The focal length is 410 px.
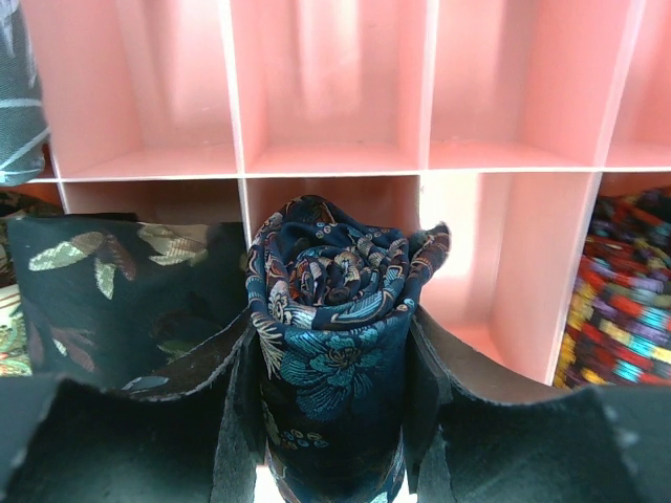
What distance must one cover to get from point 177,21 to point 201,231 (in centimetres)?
10.4

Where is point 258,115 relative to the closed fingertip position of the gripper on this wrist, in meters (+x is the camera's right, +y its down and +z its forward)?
(-0.030, -0.071, 0.008)

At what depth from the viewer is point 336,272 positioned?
0.408 ft

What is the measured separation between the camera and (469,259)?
0.221 metres

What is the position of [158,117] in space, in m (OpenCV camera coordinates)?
(-0.083, -0.061, 0.185)

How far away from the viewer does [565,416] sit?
0.033m

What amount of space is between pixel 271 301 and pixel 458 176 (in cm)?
13.0

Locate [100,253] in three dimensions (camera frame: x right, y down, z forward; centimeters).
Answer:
(-6.3, 0.0, 10.6)

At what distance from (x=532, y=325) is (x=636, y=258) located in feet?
0.161

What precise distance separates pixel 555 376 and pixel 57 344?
17.5cm

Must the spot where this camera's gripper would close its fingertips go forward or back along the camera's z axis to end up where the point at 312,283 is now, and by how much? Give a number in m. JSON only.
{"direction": "back", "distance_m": 0.028}

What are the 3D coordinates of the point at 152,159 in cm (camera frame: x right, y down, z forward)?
(-7.2, -3.6, 15.6)

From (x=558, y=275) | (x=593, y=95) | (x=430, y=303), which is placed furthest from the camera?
(x=430, y=303)

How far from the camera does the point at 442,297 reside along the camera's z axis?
23.0 centimetres

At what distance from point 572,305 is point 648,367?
0.095 feet

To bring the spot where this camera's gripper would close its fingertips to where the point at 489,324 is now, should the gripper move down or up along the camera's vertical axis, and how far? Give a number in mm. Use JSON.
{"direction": "down", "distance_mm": 21}

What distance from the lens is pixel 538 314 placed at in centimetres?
17.0

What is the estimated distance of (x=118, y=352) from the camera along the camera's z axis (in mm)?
109

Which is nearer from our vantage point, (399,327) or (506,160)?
(399,327)

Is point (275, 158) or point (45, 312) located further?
point (275, 158)

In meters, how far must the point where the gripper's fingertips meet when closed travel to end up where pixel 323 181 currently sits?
0.069

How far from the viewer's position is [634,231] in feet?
0.577

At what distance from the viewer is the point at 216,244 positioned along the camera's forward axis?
131 millimetres

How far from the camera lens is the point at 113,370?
0.110 m

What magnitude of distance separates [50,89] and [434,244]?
0.122 meters

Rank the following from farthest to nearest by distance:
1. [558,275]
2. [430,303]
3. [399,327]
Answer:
[430,303] → [558,275] → [399,327]

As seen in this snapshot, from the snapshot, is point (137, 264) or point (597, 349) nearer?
point (137, 264)
